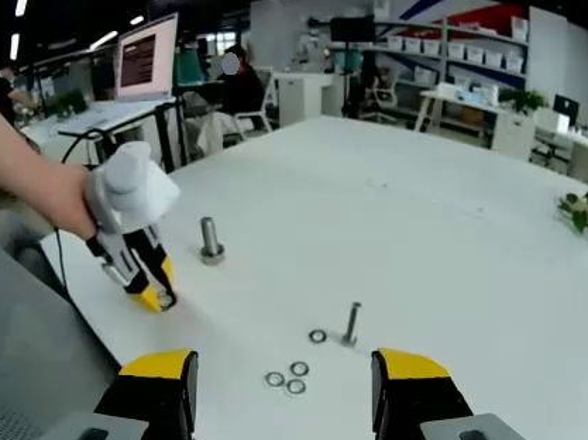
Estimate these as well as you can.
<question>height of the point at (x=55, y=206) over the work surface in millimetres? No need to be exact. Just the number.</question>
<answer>172</answer>
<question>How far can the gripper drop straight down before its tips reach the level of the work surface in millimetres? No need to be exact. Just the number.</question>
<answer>155</answer>
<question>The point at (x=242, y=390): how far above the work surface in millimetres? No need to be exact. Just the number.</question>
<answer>0</answer>
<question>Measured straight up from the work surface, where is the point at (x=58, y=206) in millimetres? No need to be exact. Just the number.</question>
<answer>171</answer>
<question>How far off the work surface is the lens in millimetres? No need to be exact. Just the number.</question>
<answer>269</answer>
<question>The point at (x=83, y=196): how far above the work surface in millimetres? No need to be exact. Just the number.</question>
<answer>170</answer>
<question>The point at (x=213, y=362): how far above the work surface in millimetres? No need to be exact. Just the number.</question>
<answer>0</answer>
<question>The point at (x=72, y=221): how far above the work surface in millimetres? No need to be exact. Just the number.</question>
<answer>153</answer>
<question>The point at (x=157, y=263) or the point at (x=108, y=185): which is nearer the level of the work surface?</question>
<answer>point at (x=157, y=263)</answer>
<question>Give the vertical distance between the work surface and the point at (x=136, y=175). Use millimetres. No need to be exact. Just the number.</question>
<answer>190</answer>
